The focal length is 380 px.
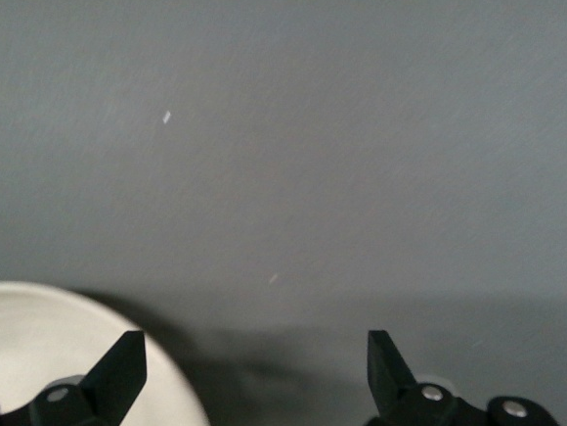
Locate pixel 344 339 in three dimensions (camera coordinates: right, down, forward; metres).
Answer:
(0.033, 0.067, 0.203)

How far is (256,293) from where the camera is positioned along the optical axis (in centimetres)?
20.4

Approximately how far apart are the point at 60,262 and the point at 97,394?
0.117 m

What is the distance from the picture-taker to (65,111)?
8.10 inches

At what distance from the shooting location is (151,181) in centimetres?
20.5

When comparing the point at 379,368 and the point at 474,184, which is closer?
the point at 379,368

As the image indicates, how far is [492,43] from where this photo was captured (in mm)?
199

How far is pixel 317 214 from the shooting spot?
0.664 ft

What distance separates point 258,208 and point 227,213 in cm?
1.7

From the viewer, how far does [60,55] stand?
0.206m

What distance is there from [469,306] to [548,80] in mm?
125

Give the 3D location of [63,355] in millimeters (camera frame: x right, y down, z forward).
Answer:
(-117, 76, 196)

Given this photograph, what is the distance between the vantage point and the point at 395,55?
201 millimetres

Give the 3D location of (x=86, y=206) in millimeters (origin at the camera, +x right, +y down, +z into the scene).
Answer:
(-109, -4, 206)

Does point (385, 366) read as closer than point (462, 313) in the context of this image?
Yes

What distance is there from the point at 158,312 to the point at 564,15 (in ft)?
0.873

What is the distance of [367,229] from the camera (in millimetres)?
202

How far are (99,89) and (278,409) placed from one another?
20.1cm

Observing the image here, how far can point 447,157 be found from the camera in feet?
0.658

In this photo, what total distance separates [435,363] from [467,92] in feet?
0.473
